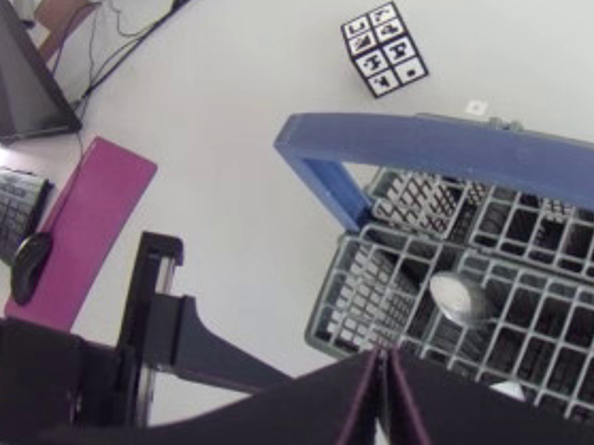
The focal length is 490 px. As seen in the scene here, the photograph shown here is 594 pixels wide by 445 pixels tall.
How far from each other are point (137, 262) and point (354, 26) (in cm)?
33.7

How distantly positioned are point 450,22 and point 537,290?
376 mm

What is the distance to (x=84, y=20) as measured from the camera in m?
1.26

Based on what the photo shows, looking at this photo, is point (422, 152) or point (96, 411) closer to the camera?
point (422, 152)

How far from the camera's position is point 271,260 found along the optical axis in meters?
0.45

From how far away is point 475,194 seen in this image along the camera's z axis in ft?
0.77

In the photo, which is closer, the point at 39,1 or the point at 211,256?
the point at 211,256

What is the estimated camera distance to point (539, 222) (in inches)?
8.24

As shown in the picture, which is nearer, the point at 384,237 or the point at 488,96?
the point at 384,237

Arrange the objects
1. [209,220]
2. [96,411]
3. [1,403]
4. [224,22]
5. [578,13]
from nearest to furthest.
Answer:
[1,403] < [96,411] < [578,13] < [209,220] < [224,22]

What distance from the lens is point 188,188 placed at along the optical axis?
1.859 ft

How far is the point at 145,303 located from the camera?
20.4 centimetres

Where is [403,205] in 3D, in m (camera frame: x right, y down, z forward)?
(0.057, -0.009, 0.255)

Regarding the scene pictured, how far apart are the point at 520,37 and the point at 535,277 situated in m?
0.32

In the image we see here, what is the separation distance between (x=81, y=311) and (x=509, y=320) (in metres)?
0.55

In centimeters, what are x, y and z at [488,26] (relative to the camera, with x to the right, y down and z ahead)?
(18.7, -20.3, 43.7)

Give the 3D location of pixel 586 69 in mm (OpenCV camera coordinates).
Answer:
(249, -140, 357)

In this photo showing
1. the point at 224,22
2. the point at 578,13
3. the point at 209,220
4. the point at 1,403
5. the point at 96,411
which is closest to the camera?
the point at 1,403

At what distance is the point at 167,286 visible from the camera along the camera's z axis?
21.4 cm

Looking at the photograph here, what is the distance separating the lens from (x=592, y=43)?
364 millimetres

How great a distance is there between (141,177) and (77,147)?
0.27 meters

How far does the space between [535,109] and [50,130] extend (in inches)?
34.36

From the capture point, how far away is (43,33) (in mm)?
1771
